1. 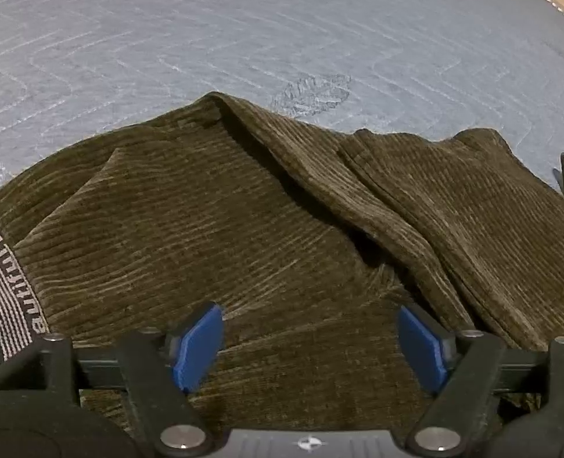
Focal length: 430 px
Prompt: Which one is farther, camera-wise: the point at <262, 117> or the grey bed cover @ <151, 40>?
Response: The grey bed cover @ <151, 40>

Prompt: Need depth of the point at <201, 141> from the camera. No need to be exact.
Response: 358 mm

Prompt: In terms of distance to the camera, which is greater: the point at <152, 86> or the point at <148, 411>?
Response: The point at <152, 86>

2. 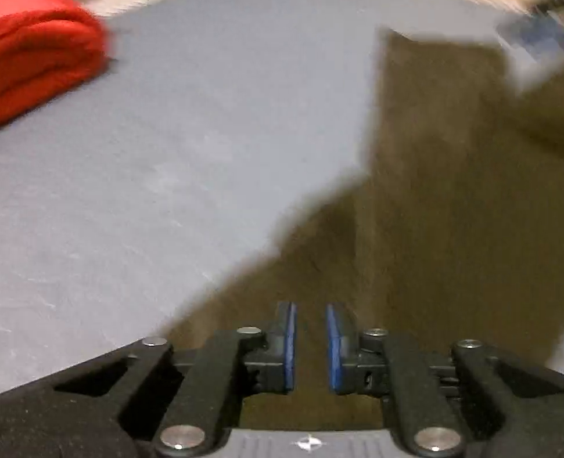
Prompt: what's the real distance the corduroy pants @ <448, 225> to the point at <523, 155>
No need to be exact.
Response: 158 mm

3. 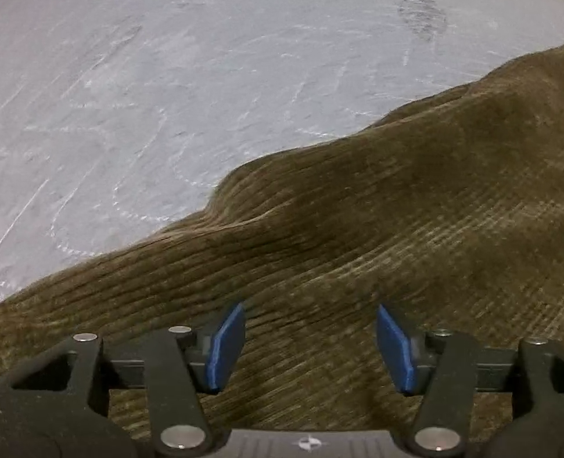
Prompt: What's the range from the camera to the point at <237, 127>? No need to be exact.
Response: 349 mm

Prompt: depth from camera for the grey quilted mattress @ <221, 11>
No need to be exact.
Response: 470 mm

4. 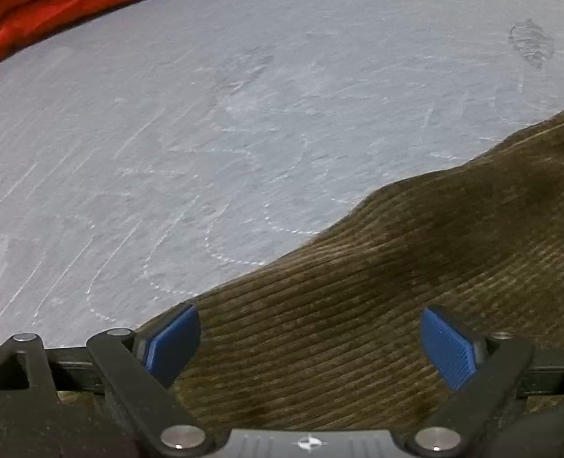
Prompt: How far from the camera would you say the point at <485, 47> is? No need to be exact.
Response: 484 mm

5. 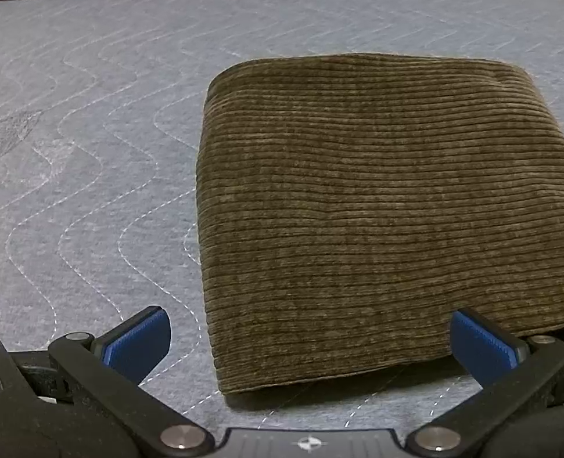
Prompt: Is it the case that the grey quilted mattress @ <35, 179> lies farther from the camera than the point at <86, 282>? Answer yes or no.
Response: Yes

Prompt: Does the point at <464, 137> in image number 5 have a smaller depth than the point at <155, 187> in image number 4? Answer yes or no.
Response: Yes

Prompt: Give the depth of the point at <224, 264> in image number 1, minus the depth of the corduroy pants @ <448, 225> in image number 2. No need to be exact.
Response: -77 mm

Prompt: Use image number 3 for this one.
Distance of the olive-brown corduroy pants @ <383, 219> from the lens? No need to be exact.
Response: 265 mm

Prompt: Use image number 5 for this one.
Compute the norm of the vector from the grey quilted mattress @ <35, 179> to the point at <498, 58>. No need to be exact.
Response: 581 mm

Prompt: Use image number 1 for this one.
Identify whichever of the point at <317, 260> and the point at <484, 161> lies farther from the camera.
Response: The point at <484, 161>

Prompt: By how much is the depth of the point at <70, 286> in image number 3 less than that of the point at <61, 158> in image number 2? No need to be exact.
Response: 389 mm

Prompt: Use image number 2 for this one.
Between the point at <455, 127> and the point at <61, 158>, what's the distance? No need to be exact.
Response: 555 mm

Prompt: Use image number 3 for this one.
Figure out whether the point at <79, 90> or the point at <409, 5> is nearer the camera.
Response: The point at <79, 90>

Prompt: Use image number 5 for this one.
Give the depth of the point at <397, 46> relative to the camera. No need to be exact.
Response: 509 mm

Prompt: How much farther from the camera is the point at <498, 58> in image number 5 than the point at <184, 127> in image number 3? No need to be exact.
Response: 162 mm

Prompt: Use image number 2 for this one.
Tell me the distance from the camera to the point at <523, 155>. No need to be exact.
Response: 432 mm

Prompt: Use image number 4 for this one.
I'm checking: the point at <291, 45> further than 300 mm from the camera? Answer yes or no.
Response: Yes

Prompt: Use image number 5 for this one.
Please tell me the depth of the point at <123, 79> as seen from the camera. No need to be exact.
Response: 451 mm

